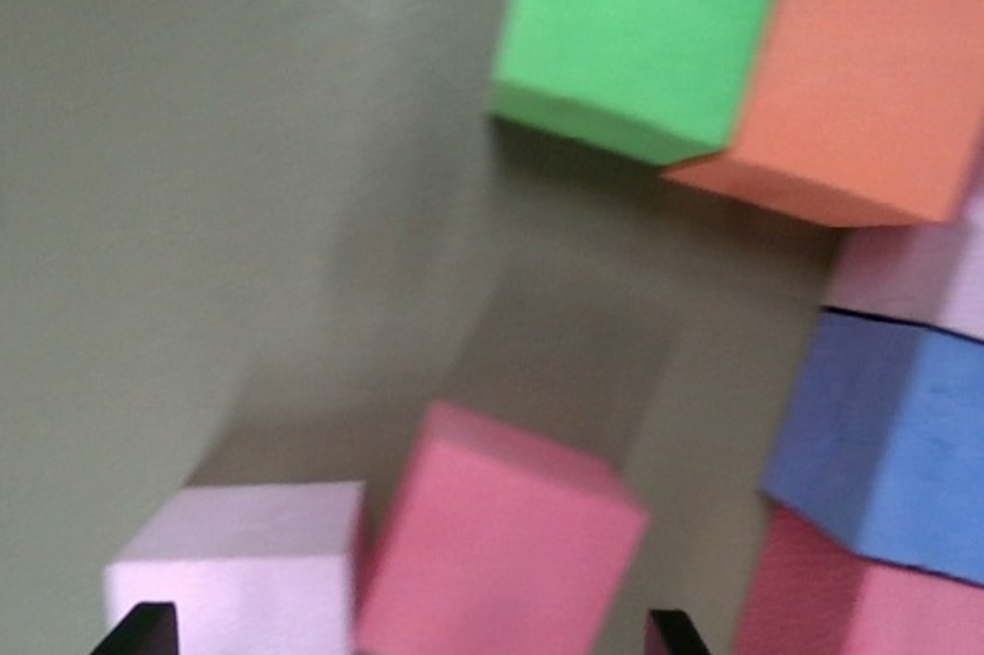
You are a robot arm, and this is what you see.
Q: For a viewer looking at a mirror reflection of this photo, which item sits on the right-hand side, the sky blue block near 944,453 or the purple block near 254,561? Answer in JSON.
A: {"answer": "the purple block"}
Q: Suppose the sky blue block near 944,453 gets towed away from the purple block near 254,561. Which side of the sky blue block near 944,453 is at the back, left or right? Answer in JSON.
A: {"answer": "left"}
Q: If a banner gradually covered the image from the bottom up, which of the purple block near 254,561 or the sky blue block near 944,453 would be hidden first? Answer in JSON.
A: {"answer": "the purple block"}
